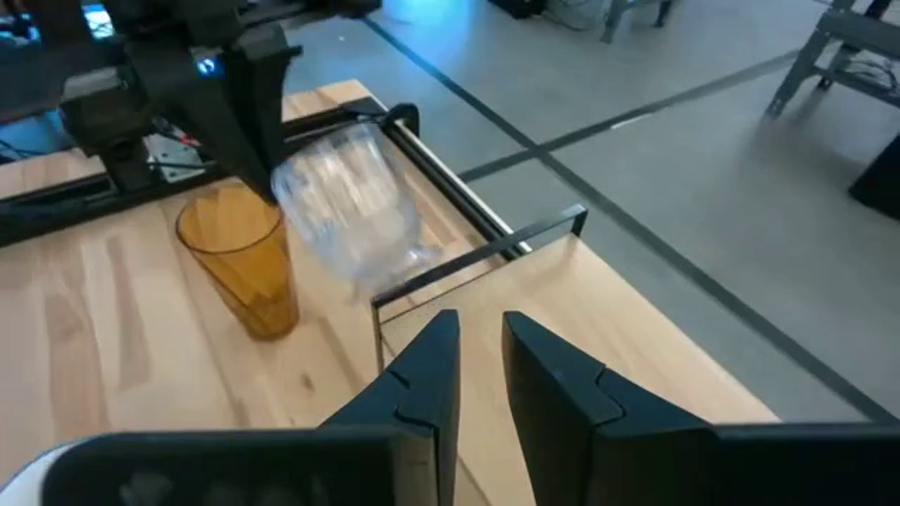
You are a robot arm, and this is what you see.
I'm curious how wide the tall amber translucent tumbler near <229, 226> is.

Approximately 7.7 cm

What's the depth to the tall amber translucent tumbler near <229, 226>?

Approximately 44.3 cm

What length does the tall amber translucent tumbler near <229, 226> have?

Approximately 15.9 cm

